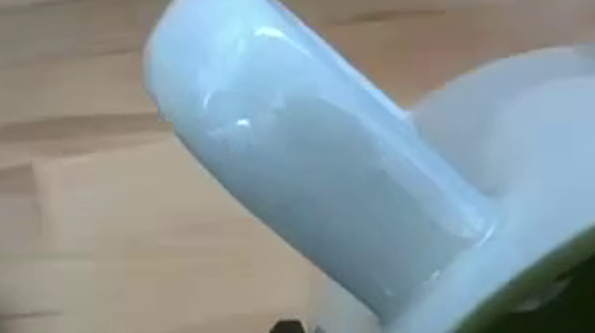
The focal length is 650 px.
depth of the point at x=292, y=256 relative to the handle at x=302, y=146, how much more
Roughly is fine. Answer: Close to 27 centimetres.
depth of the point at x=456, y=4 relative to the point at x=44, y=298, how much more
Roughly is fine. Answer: Close to 8 centimetres.
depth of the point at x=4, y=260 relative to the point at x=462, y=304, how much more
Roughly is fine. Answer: Close to 23 centimetres.
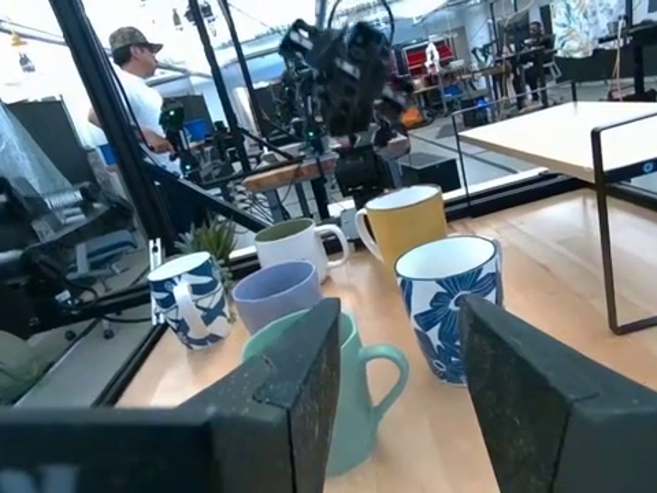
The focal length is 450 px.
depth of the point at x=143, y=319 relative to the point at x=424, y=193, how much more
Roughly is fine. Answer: Close to 30 centimetres.
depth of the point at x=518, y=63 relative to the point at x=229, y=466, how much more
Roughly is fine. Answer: Close to 470 centimetres.
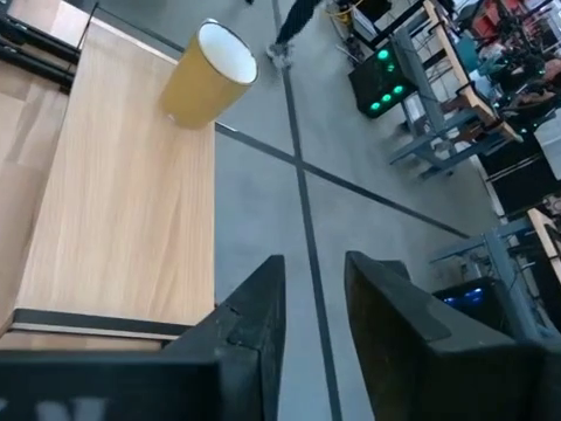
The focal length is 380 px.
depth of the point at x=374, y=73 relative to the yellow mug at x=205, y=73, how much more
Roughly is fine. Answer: Close to 293 centimetres.
